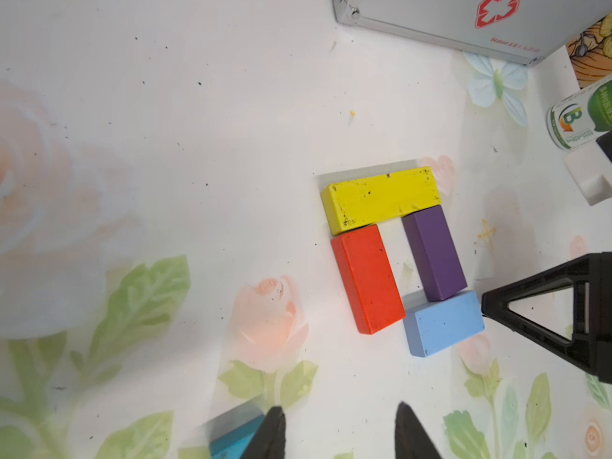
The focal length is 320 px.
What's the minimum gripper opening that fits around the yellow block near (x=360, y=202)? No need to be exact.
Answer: 3 centimetres
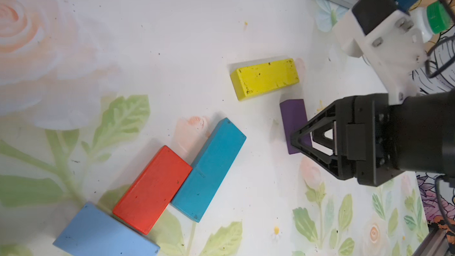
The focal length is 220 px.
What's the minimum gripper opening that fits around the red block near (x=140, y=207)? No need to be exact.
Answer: 3 centimetres
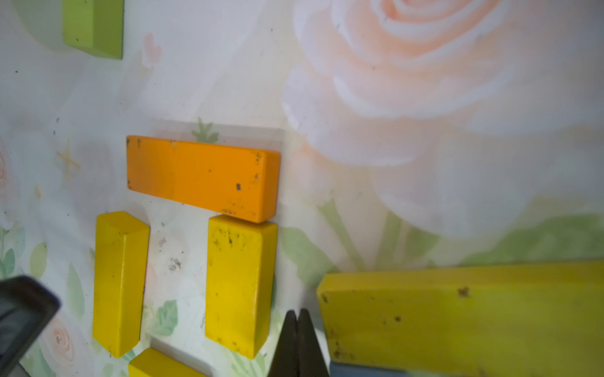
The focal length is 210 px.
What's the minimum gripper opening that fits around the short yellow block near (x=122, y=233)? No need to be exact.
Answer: 3 centimetres
